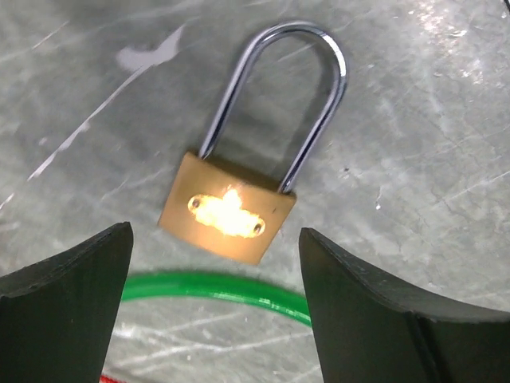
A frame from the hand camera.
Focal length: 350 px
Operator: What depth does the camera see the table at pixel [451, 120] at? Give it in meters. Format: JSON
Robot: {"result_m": 0.152}
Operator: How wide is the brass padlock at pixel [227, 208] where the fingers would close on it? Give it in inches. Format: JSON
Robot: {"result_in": 1.9}
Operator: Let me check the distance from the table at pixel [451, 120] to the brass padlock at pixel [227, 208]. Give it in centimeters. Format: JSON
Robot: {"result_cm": 10.8}
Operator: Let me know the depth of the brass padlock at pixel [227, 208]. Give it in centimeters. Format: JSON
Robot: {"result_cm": 16.3}
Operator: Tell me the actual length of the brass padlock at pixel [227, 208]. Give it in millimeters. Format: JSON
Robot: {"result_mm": 113}
